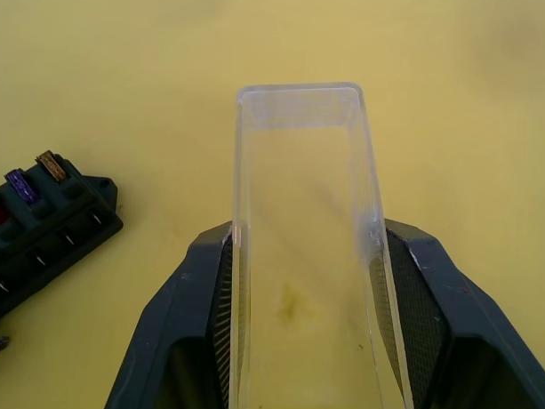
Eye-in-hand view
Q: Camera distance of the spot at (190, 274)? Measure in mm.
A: 69
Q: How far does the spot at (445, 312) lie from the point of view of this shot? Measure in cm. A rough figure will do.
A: 6
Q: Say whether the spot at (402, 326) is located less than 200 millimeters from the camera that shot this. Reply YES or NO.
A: YES.
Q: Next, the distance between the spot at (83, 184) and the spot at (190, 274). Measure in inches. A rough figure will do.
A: 4
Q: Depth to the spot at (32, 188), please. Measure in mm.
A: 135
